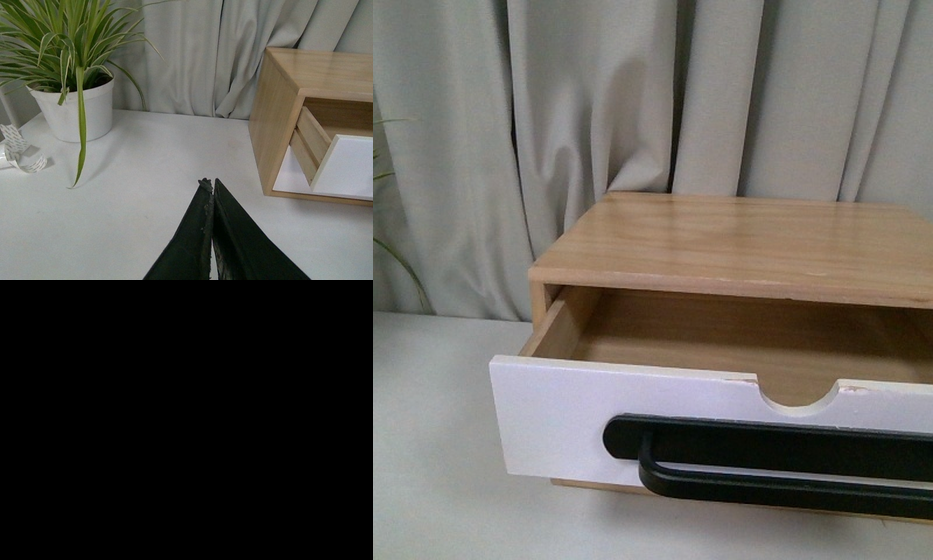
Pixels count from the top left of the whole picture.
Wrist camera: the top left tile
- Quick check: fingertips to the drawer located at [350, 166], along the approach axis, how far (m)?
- 0.121 meters
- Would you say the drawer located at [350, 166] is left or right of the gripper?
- Right
